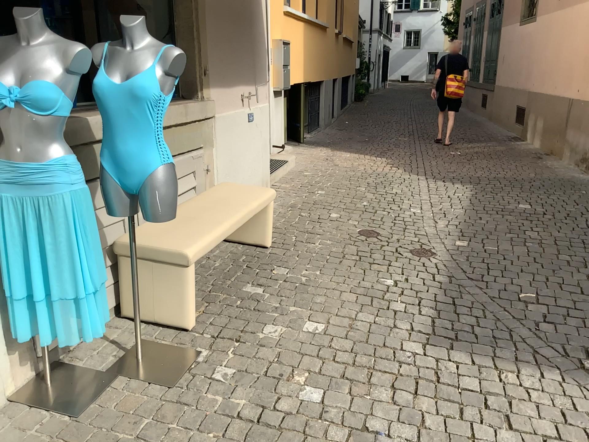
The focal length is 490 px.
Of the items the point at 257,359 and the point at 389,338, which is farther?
the point at 389,338

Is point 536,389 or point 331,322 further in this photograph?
point 331,322

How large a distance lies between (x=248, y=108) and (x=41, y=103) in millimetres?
2701

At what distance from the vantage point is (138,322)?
256 cm

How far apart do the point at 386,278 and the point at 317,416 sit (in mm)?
1520

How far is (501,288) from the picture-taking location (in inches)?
132

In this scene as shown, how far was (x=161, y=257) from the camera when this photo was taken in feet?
8.40

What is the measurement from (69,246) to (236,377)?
3.20ft

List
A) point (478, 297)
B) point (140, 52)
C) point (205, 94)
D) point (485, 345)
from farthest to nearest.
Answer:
1. point (205, 94)
2. point (478, 297)
3. point (485, 345)
4. point (140, 52)

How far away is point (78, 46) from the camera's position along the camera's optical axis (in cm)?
177

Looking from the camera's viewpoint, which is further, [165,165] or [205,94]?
[205,94]

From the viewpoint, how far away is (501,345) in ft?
8.81

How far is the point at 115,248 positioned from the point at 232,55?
2.03 m

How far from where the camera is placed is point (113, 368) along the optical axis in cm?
233

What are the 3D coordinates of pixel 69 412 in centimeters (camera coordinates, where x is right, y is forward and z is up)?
(-91, 201, -78)

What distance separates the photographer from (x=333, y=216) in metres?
4.65

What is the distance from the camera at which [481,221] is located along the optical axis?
4719mm

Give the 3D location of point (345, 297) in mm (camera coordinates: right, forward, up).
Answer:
(355, 3131, -484)

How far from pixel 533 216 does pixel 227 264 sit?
3204 mm

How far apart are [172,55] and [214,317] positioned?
1.48 metres

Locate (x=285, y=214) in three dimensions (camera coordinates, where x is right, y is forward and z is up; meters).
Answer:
(-0.04, 4.64, 0.07)

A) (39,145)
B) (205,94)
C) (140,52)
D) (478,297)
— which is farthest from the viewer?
(205,94)

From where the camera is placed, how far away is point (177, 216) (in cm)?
293
